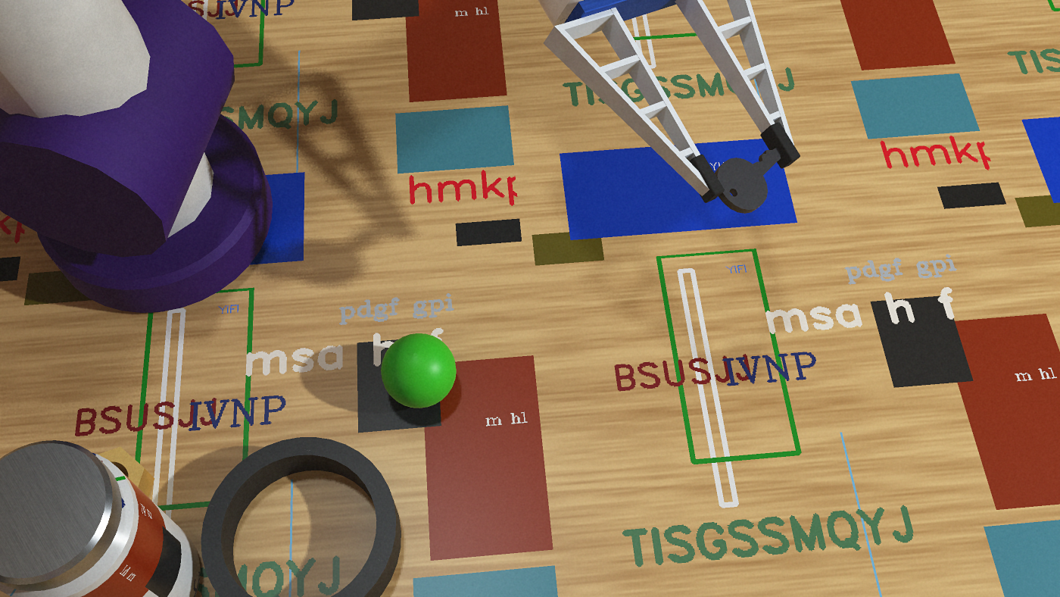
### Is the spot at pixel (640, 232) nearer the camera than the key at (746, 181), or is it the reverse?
key at (746, 181)

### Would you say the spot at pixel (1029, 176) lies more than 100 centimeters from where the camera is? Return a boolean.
false

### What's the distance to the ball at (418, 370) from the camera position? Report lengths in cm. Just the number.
54.3

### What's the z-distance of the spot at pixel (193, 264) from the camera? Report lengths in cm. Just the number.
57.6

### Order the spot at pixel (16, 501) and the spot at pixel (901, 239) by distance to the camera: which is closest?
spot at pixel (16, 501)

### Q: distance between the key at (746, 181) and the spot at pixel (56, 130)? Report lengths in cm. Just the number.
31.5

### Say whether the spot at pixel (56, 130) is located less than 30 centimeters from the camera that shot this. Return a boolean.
false

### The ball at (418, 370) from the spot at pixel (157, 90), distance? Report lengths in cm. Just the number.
18.8

